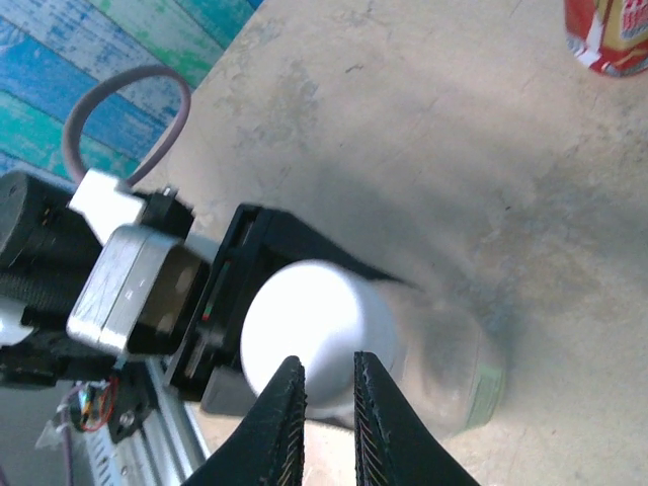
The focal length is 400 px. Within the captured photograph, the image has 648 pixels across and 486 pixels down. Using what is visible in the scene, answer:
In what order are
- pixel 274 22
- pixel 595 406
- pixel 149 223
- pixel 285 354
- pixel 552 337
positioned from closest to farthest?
pixel 285 354, pixel 149 223, pixel 595 406, pixel 552 337, pixel 274 22

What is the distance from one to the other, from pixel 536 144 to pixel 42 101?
2.042ft

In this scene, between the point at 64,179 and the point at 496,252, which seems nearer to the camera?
the point at 496,252

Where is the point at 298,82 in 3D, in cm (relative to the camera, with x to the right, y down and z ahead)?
(-3.1, -18.8, 47.1)

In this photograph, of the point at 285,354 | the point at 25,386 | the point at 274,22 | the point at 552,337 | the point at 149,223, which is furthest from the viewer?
the point at 274,22

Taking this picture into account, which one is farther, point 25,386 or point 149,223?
point 25,386

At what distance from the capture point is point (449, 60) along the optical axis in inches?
14.30

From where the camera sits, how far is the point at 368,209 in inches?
14.02

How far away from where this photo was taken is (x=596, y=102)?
281mm

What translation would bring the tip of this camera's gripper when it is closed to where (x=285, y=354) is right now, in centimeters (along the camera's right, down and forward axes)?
(-1.2, -0.3, 0.7)

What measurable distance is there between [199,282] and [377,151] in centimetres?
25.3

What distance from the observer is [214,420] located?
0.369 meters

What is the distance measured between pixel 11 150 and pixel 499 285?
2.157 ft

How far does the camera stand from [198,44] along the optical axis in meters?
0.627

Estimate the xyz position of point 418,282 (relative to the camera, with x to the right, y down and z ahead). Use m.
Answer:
(0.073, 0.033, 0.307)

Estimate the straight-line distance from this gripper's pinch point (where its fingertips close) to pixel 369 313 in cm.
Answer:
1.8

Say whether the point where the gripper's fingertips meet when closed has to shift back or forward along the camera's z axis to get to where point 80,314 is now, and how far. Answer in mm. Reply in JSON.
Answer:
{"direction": "forward", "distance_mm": 32}

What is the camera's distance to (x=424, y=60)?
1.243 feet

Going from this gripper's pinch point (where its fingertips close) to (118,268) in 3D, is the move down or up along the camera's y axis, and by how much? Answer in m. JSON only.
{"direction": "up", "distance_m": 0.023}

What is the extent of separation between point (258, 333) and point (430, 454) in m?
0.063

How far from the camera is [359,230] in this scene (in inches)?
13.90

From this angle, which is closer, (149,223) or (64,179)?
(149,223)

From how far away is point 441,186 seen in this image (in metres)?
0.325

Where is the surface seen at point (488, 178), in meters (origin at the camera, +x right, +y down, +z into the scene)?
(0.127, -0.048, 0.305)

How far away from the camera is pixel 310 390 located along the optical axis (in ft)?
0.318

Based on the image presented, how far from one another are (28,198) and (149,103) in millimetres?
522

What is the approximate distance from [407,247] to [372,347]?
0.761 feet
